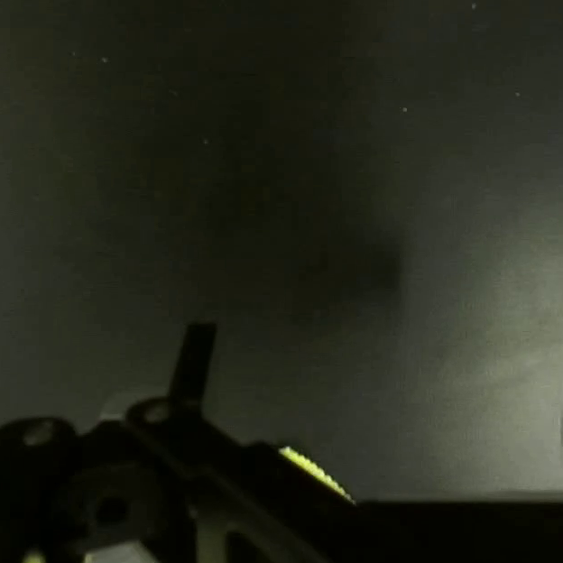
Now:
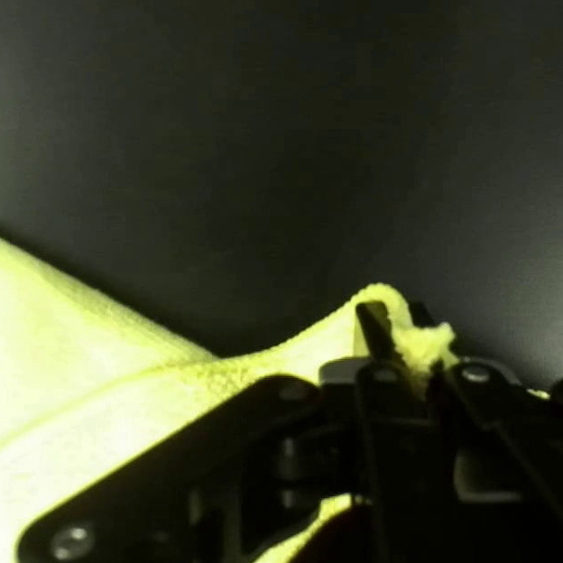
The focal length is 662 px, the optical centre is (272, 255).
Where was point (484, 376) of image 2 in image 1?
on the gripper
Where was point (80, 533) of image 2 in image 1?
on the gripper
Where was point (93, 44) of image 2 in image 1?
out of view
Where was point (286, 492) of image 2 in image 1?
on the gripper
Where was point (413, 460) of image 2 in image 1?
on the gripper
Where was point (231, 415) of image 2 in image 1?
on the gripper
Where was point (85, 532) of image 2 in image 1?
on the gripper
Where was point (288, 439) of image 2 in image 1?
on the gripper
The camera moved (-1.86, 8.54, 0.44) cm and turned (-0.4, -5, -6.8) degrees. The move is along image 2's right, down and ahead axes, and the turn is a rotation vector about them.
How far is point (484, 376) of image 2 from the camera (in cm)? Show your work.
Match in image 1: it moves with the camera, so can't triangulate
Depth ≈ 12.7 cm
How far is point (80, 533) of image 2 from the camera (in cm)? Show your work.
Match in image 1: it moves with the camera, so can't triangulate
Depth ≈ 8.6 cm
